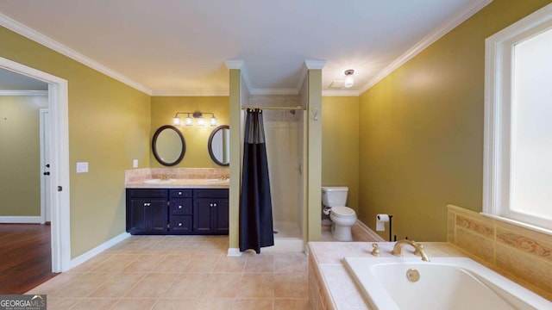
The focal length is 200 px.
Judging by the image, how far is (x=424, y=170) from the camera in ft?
6.18

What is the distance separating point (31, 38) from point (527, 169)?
13.0ft

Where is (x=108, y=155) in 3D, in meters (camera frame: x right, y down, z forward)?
(-2.27, 0.01, 2.64)

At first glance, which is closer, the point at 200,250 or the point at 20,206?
the point at 200,250

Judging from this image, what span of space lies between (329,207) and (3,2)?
12.6 ft

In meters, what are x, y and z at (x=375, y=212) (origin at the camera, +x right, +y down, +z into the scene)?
(1.44, 0.83, 2.81)

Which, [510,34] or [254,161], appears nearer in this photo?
[510,34]

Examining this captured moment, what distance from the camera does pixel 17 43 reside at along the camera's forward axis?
5.62 ft

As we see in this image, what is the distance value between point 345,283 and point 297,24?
195 centimetres

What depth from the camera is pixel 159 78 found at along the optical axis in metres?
2.91

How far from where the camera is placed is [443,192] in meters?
1.66

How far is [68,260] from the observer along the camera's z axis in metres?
2.10

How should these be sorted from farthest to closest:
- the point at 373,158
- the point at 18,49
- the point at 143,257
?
1. the point at 373,158
2. the point at 143,257
3. the point at 18,49

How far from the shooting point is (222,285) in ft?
6.16

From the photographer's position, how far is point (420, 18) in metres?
1.59

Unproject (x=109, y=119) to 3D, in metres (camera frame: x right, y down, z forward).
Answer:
(-2.25, -0.49, 2.65)

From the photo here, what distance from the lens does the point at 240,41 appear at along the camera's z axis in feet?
6.31

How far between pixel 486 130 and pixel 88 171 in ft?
12.6

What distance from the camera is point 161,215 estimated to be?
9.80 ft

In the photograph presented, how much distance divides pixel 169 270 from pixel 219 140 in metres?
2.04

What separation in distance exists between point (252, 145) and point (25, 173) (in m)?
4.10

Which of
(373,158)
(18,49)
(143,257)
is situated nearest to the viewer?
(18,49)

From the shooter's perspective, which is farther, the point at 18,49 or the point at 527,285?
the point at 18,49
